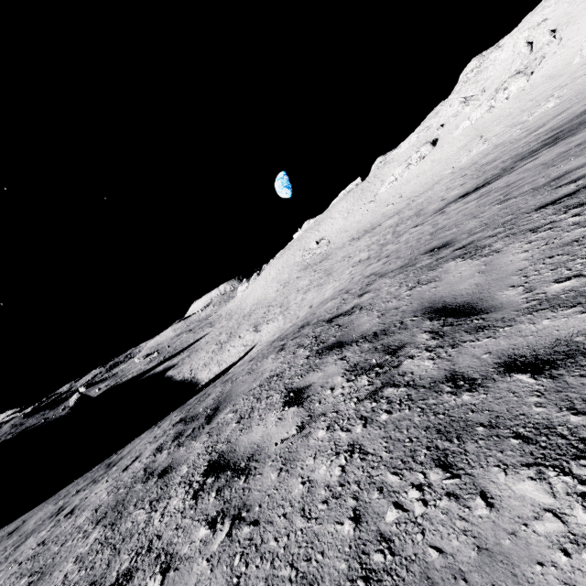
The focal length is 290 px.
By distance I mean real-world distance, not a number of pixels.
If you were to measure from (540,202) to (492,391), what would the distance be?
483 centimetres

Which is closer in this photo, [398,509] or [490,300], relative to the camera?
[398,509]

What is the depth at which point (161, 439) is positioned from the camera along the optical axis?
5602 mm

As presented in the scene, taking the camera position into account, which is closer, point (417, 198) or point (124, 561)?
point (124, 561)

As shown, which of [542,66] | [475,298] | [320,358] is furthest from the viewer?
[542,66]

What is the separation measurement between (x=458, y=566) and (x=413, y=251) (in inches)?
331

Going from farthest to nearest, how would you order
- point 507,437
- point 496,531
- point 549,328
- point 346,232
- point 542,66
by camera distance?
point 346,232
point 542,66
point 549,328
point 507,437
point 496,531

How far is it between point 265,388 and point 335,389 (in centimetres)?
185

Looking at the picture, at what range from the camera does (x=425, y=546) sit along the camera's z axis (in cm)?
114

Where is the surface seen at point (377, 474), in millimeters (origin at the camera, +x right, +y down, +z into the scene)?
(465, 998, 1608)

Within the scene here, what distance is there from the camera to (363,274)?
13.0 meters

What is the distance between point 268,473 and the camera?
7.28 feet

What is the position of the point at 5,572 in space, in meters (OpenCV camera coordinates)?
(-3.83, 3.72, 3.89)

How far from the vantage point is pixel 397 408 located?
6.72 feet

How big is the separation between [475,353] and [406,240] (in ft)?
43.5

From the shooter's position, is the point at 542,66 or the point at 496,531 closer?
the point at 496,531

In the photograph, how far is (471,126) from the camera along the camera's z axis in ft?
152

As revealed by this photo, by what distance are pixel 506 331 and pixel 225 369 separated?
3442cm

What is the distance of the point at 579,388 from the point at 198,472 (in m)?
3.23

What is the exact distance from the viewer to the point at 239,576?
1.51 metres

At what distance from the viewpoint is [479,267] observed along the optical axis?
12.2 ft

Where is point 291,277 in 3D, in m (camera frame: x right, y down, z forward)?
(-0.29, -3.24, 62.88)

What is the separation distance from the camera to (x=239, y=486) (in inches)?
90.6
